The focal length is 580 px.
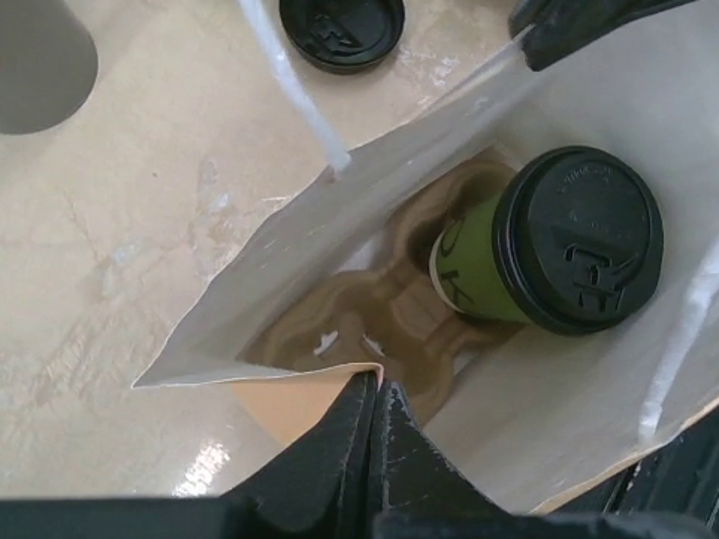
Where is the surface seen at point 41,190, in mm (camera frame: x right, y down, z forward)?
(-221, -55, 426)

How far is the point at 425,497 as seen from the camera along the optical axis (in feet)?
0.242

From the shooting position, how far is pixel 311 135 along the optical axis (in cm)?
43.9

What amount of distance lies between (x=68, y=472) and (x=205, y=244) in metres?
0.173

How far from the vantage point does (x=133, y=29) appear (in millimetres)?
453

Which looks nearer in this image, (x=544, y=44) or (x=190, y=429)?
(x=544, y=44)

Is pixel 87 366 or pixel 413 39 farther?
pixel 413 39

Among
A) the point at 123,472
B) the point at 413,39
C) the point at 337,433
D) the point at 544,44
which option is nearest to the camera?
the point at 337,433

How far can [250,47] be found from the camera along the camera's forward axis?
0.453m

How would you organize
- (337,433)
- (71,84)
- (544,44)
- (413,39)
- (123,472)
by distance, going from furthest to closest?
1. (413,39)
2. (71,84)
3. (123,472)
4. (544,44)
5. (337,433)

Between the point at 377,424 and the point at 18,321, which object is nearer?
the point at 377,424

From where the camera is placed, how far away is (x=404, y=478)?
0.266 ft

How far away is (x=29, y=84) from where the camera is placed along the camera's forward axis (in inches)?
15.33

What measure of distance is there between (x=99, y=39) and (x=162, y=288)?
0.642ft

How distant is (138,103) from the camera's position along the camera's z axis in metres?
0.441

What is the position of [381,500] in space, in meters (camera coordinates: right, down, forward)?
(0.003, 0.030, 0.074)

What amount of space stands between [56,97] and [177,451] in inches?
9.95

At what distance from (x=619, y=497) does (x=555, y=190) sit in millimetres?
271

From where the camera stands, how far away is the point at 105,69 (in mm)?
446

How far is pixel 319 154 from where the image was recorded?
0.437 metres

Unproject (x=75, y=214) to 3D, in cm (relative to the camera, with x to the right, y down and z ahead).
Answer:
(-19.7, -3.8, 42.3)

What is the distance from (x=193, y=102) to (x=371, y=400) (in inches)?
14.81

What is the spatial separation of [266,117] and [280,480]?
0.391 meters
